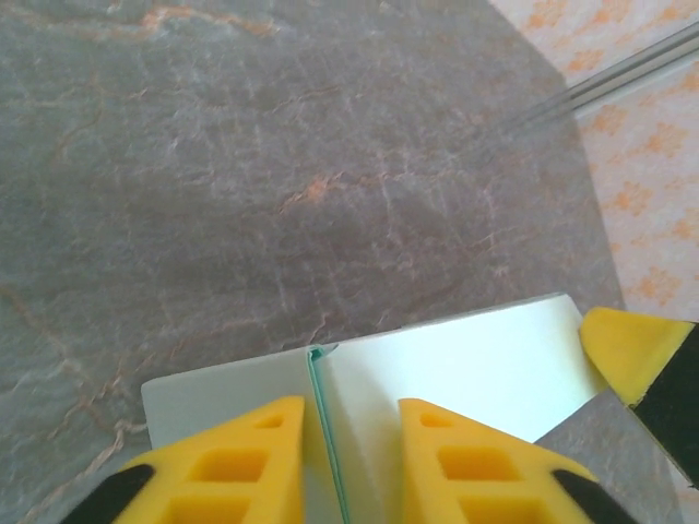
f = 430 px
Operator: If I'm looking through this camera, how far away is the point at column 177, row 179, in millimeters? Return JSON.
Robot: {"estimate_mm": 189}
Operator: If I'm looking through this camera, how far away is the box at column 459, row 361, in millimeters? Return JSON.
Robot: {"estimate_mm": 116}
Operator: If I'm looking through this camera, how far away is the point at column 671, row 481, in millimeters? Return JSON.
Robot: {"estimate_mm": 544}
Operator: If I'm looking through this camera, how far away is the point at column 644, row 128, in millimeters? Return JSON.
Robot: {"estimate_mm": 667}
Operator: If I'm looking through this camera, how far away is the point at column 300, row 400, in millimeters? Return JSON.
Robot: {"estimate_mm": 89}
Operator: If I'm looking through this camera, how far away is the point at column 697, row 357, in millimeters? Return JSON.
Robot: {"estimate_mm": 139}
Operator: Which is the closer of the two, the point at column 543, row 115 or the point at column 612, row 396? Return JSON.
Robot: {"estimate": "point at column 612, row 396"}
